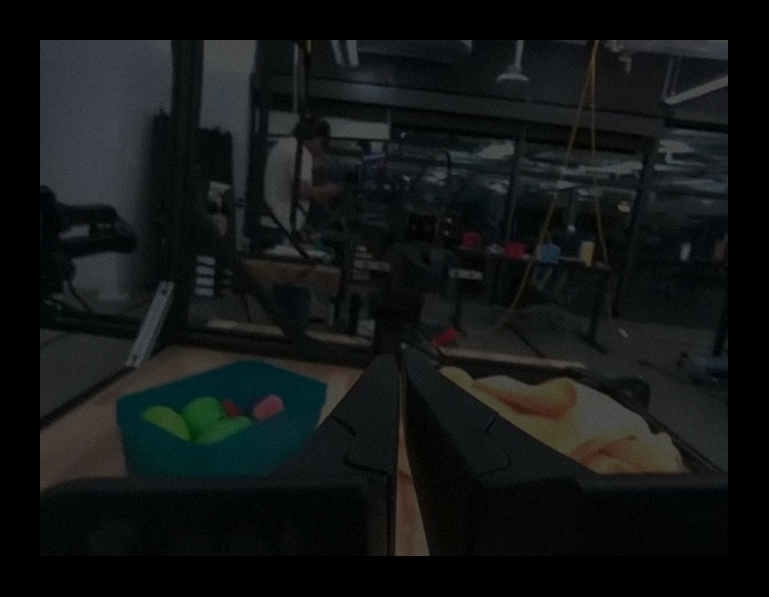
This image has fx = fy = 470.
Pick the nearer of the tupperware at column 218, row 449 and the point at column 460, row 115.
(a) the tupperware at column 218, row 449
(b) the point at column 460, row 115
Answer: a
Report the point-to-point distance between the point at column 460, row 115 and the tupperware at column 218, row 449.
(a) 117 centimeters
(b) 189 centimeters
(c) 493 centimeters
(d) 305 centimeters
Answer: c
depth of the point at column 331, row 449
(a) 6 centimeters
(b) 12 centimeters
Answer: a
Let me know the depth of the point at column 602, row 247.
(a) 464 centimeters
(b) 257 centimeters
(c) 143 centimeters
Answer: a
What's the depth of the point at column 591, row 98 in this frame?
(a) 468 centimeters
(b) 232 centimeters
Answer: a
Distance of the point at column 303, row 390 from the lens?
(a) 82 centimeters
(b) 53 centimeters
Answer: b
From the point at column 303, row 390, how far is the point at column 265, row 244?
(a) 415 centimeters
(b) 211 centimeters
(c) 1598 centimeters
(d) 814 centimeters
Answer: b
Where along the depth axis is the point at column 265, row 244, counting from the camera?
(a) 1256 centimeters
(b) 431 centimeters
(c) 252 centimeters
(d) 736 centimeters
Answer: c
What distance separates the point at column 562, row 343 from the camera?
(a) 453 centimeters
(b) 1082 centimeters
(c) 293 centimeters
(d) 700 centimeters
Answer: a
